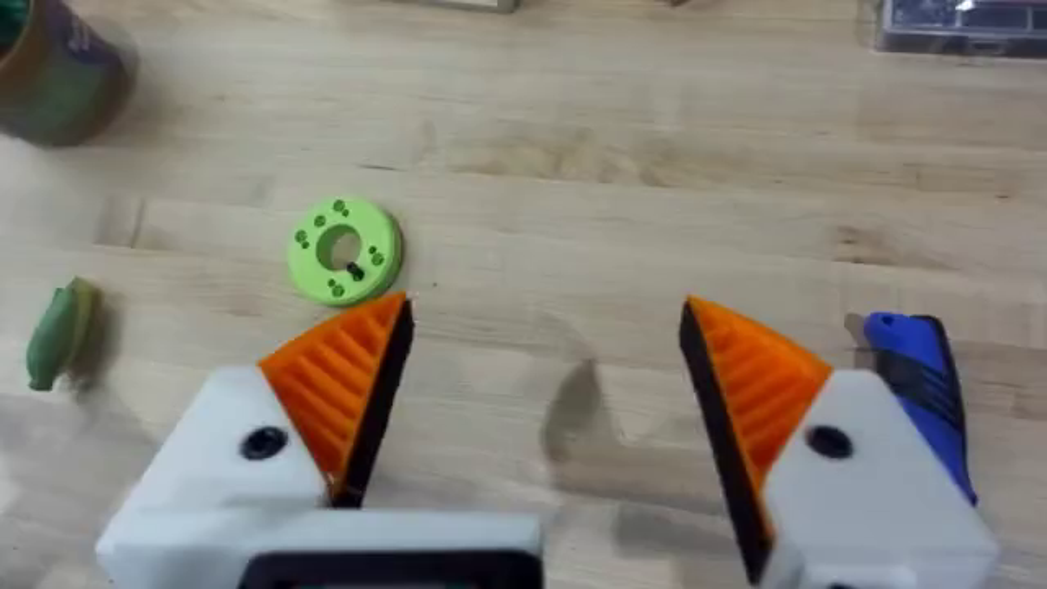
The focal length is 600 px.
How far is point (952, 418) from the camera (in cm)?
34.9
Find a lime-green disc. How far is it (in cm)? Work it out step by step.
Position in the image: (347, 285)
Edge pixels: (288, 251), (401, 251)
Apparent size = 401 − 288 = 113 px
Physical size ≈ 9.1 cm
Depth = focal length × physical size ÷ apparent size = 600 × 9.1 ÷ 113 = 48.3 cm
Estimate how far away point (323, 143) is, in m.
0.508
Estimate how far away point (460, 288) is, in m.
0.456
